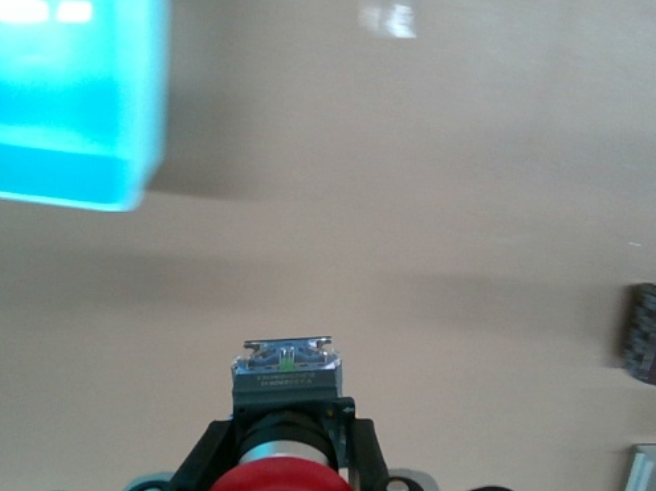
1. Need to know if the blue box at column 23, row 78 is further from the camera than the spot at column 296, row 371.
Yes.
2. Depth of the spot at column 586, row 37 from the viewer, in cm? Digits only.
28.1
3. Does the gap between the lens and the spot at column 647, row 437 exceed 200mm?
Yes.
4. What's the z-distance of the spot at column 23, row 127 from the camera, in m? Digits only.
0.279
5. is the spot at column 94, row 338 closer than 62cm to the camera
Yes.
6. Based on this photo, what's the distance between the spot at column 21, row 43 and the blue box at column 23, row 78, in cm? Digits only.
1.8
